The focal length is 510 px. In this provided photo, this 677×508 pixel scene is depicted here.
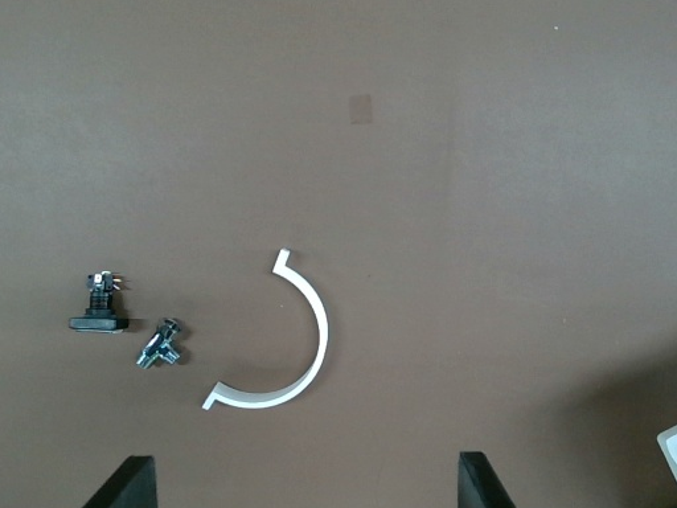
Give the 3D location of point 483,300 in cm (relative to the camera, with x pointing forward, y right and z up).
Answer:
(54.9, 15.6, -5.1)

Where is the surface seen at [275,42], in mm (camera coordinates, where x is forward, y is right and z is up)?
(530, -64, 215)

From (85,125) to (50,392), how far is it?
0.984 feet

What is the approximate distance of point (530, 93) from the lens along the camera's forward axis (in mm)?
527

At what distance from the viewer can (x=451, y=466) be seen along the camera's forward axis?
568mm

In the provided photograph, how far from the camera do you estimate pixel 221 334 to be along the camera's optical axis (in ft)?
1.84

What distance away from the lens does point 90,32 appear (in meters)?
0.54

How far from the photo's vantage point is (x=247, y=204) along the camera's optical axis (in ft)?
1.79

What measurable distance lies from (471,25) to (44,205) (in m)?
0.49

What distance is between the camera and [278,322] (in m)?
0.56

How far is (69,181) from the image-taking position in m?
0.55

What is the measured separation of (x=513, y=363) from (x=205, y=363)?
33.9 cm

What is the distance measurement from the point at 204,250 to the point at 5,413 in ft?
0.99

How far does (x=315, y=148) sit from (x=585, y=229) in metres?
0.30

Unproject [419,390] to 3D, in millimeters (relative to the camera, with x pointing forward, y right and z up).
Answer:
(561, 90, -151)

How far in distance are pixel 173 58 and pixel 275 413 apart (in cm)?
39.4

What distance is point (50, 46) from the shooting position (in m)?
0.54

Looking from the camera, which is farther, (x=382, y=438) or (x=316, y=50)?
(x=382, y=438)

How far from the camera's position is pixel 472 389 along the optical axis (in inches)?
21.99

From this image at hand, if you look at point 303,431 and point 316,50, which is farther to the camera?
point 303,431
